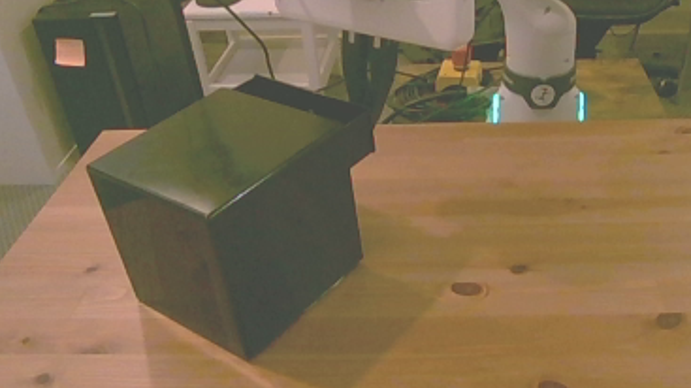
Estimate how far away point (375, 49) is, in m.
0.676
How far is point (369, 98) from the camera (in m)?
0.697
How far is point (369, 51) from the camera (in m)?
0.680
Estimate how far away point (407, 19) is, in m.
0.640
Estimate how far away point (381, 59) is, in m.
0.676
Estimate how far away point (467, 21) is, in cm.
63.0
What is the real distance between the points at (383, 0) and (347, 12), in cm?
4.1
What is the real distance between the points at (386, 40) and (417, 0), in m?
0.053
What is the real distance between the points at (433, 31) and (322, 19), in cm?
11.9
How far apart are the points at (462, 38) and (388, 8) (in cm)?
7.2
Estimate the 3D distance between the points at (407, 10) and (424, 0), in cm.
1.9
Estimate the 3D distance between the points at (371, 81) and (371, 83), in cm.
0.2
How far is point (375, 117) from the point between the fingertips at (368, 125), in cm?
1.6
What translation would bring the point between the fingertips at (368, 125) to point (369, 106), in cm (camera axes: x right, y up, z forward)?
0.4, 1.6, -2.2
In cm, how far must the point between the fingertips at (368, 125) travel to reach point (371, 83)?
4.9
